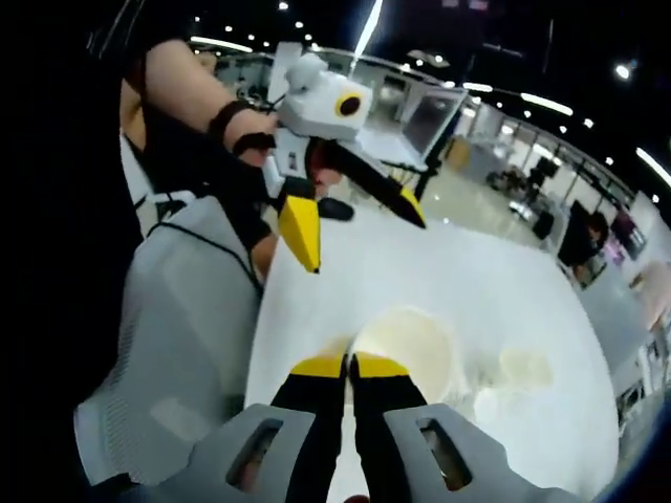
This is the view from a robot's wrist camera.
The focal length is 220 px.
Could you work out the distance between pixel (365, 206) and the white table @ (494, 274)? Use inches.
about 15.9 inches

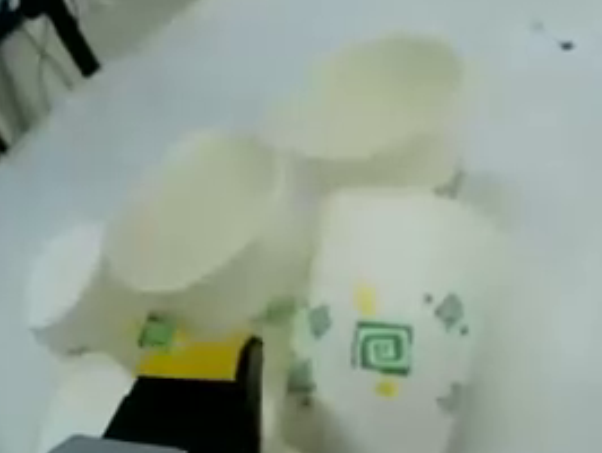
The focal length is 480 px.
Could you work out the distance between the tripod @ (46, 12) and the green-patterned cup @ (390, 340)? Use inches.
about 27.1 inches

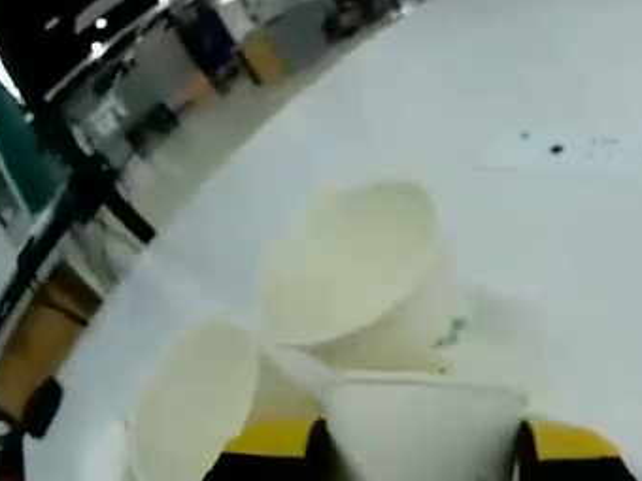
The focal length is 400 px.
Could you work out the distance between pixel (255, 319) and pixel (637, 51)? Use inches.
about 16.1 inches

